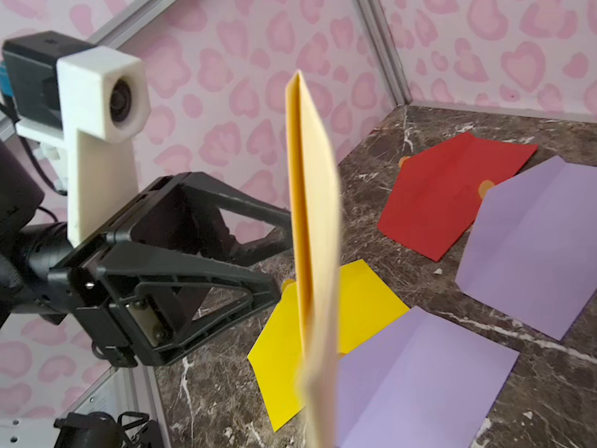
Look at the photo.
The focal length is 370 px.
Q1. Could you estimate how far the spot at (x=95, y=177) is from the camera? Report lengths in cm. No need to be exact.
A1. 19 cm

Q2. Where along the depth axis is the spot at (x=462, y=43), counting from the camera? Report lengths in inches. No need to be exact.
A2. 25 in

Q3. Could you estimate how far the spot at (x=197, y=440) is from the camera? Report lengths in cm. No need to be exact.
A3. 50 cm

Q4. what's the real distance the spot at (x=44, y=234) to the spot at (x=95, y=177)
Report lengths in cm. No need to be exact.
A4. 7 cm

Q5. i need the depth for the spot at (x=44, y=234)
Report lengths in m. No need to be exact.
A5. 0.23 m

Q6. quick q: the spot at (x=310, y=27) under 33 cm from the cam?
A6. no

